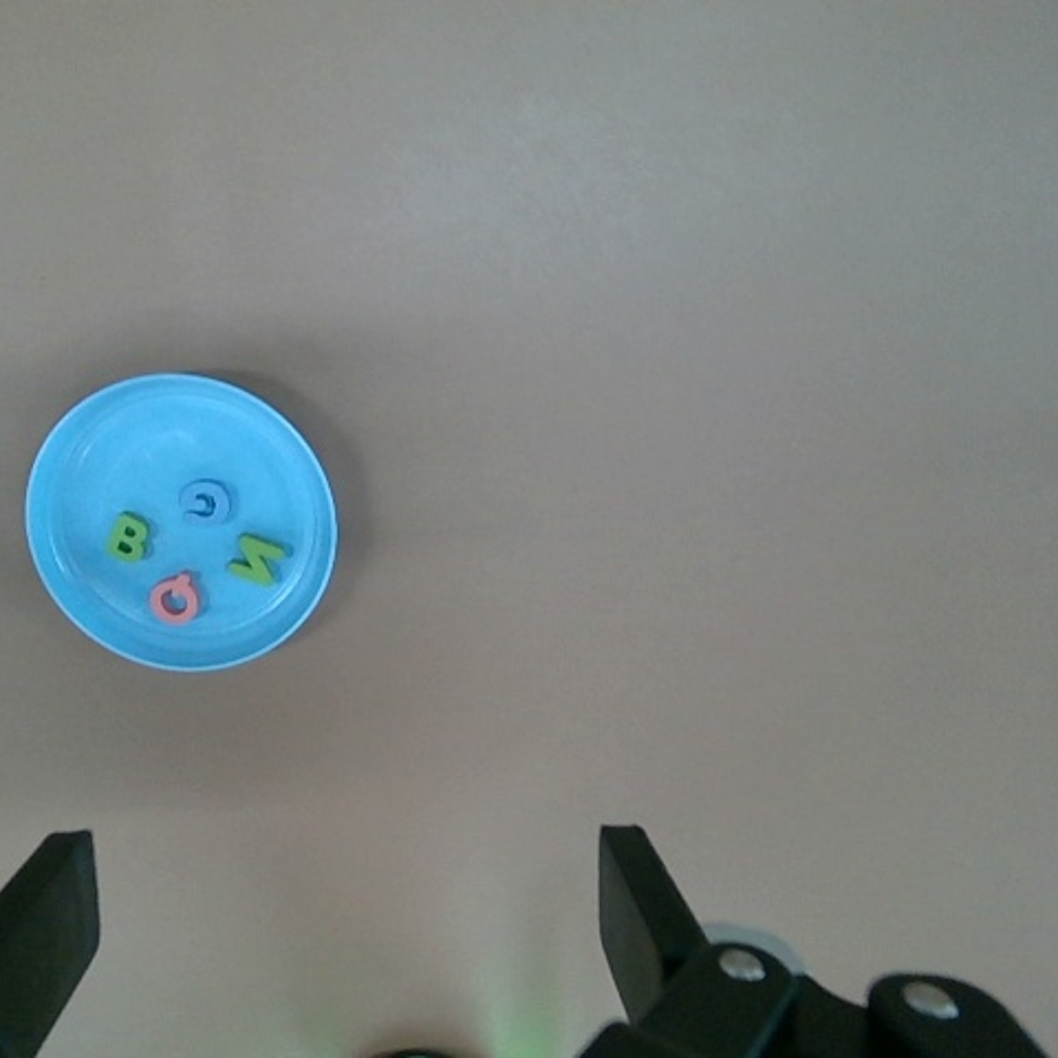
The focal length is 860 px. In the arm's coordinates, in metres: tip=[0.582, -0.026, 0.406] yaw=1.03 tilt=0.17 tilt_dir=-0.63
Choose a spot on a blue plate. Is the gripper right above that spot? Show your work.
Blue plate: pixel (181, 505)
Where the gripper would land: (390, 446)
Gap right in the image ~ -0.137 m
Gap up in the image ~ -0.037 m
Image right, in the arm's axes = (cos(yaw), sin(yaw)) = (cos(1.03), sin(1.03)) = (0.515, 0.857)
Image up, in the arm's axes = (-sin(yaw), cos(yaw)) = (-0.857, 0.515)
Move = gap right * image right + gap up * image up = -0.137 * (0.515, 0.857) + (-0.037) * (-0.857, 0.515) = (-0.039, -0.136) m
Target = tip + move = (0.582, -0.026) + (-0.039, -0.136) = (0.543, -0.162) m
Distance to move = sqrt((-0.039)**2 + (-0.136)**2) = 0.141 m
Lined up (within 0.02 m)? 0.141 >= 0.02, so no
